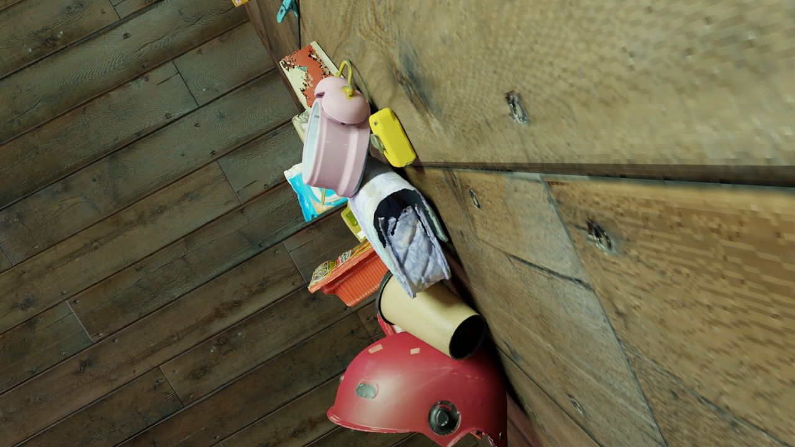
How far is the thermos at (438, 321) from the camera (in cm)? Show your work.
Opposite edges: (379, 284), (483, 340)
Real size parallel to the image plane ≈ 14.8 cm
Apparent size = √((483 - 379)² + (340 - 284)²) = 118 px
Focal length ≈ 570 px
Distance from the camera = focal length × real size / apparent size = 570 × 14.8 / 118 = 71.5 cm
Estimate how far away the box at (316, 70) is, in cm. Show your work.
Opposite edges: (279, 62), (362, 97)
Real size parallel to the image plane ≈ 12.4 cm
Apparent size = √((362 - 279)² + (97 - 62)²) = 90 px
Distance from the camera = focal length × real size / apparent size = 570 × 12.4 / 90 = 78.5 cm
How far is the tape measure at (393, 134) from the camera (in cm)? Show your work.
Opposite edges: (376, 111), (404, 166)
Real size parallel to the image plane ≈ 6.1 cm
Apparent size = √((404 - 376)² + (166 - 111)²) = 62 px
Distance from the camera = focal length × real size / apparent size = 570 × 6.1 / 62 = 56.1 cm
